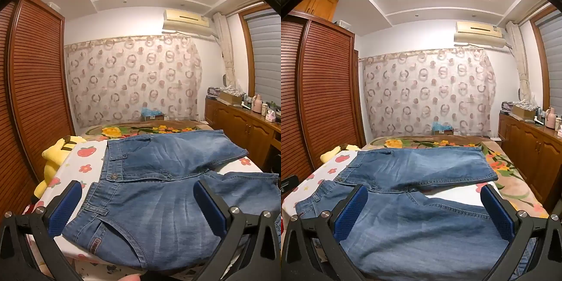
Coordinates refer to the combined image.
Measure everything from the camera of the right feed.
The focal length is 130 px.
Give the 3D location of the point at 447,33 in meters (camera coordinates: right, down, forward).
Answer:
(0.436, -1.843, 1.827)

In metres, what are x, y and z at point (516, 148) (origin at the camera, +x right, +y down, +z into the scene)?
(1.234, 0.081, 1.509)

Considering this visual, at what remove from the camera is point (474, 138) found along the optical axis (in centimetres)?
147.1

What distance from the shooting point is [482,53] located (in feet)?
5.99

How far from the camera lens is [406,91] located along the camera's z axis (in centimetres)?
222.4

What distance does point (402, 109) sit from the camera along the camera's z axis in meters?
2.31

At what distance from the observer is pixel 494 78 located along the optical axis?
1.89 m

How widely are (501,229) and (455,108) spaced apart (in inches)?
87.70

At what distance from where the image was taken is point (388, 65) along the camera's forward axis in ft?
7.02

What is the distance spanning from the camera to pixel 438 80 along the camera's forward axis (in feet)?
6.89

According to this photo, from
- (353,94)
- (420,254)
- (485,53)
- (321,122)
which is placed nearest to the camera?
(420,254)

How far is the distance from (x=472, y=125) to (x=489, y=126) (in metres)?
0.29

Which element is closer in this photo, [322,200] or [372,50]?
[322,200]

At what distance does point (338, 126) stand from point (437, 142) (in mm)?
995

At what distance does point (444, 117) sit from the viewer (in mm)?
2228

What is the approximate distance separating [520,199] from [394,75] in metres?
2.37

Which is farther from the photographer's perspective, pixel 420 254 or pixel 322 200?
pixel 322 200
